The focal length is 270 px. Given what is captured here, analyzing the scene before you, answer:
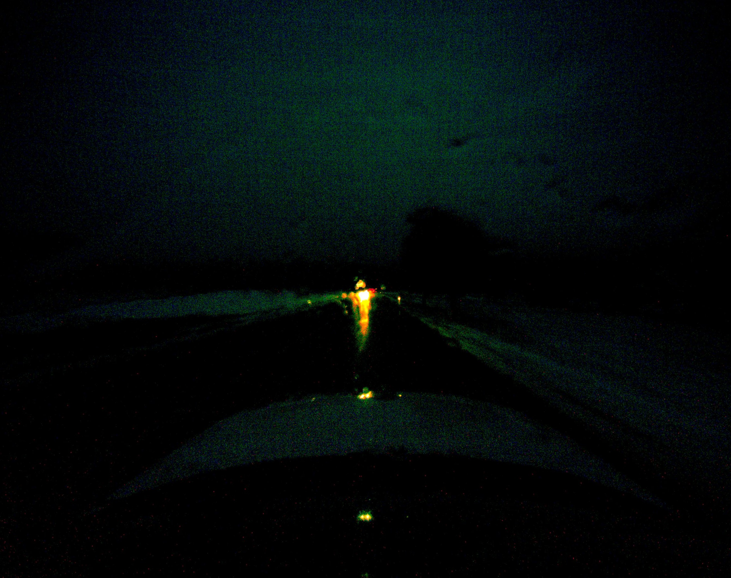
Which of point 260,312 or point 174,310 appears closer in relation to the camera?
point 174,310

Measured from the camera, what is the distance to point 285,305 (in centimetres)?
3053

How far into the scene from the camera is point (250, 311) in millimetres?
22408

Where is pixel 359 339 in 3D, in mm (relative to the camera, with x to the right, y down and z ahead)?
(-345, 1618, 8611)

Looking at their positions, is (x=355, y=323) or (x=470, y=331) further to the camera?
(x=355, y=323)

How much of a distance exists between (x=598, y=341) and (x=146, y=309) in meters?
24.9

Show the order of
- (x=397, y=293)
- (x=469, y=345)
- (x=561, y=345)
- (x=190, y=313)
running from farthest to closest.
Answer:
(x=397, y=293)
(x=190, y=313)
(x=561, y=345)
(x=469, y=345)

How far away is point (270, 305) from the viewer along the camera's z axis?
28192mm

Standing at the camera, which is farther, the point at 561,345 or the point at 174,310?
the point at 174,310

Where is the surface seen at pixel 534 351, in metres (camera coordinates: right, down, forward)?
(4.56, 1.76, 7.63)

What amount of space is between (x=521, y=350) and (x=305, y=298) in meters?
22.4

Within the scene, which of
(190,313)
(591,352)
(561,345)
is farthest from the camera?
(190,313)

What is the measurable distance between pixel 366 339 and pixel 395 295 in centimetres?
1917

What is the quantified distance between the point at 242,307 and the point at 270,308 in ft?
8.33

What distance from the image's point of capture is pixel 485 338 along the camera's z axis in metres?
9.16

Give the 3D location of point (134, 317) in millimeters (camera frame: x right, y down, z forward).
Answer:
(-11438, 1447, 13232)

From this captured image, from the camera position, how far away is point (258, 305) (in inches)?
1072

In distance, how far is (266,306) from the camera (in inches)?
1047

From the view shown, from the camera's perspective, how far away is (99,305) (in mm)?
20390

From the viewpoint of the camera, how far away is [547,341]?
10816 millimetres

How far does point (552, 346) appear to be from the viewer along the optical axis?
8961mm

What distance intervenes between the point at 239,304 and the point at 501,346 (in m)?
24.3

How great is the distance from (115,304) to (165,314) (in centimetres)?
1129
